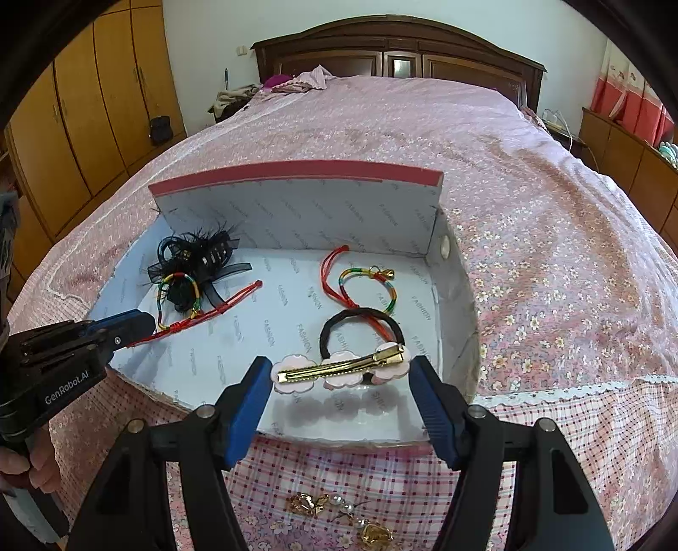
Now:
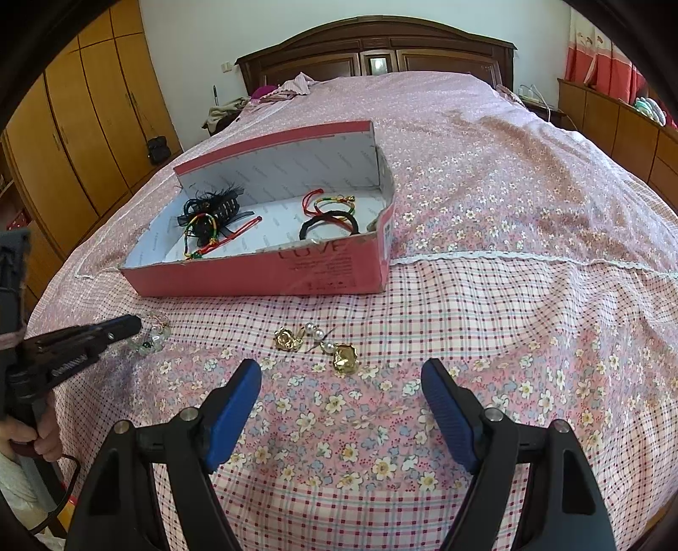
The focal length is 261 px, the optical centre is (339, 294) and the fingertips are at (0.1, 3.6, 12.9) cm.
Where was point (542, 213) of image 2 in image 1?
[604, 327]
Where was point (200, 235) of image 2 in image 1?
[177, 300]
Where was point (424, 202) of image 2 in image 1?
[483, 294]
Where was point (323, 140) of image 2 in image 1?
[362, 184]
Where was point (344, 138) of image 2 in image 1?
[395, 188]
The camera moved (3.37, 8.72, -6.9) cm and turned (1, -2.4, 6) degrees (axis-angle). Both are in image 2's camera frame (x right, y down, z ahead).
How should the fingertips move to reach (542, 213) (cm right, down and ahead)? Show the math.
Same point in image 1: (604, 327)
Lens distortion: too large to triangulate
Depth by eye ≈ 19.7 cm
Right of the camera ≈ 20.7 cm
Down from the camera ≈ -8.2 cm
Offset = (right, down, depth) − fingertips = (20.7, -8.2, 19.7) − (0.1, 3.6, 12.9) = (20.6, -11.8, 6.8) cm
Between the fingers? no
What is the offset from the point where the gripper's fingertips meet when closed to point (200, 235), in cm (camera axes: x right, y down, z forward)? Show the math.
Same point in image 1: (177, 300)
Lens distortion: too large to triangulate
Depth by eye ≈ 25.8 cm
Right of the camera ≈ -15.7 cm
Down from the camera ≈ -6.7 cm
Offset = (right, down, depth) − fingertips = (-15.7, -6.7, 25.8) − (0.1, 3.6, 12.9) = (-15.8, -10.3, 12.9) cm
Between the fingers? no
